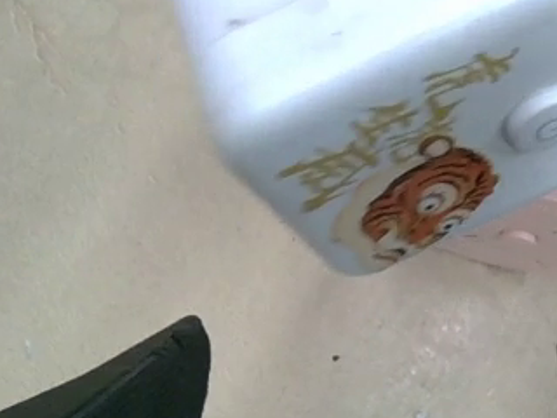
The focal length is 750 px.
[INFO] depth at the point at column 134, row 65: 317 millimetres
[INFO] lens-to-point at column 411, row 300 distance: 321 millimetres
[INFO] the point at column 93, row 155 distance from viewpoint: 307 millimetres
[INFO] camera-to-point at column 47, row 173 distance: 302 millimetres
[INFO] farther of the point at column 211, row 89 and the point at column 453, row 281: the point at column 453, row 281
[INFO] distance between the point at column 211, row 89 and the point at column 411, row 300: 237 millimetres
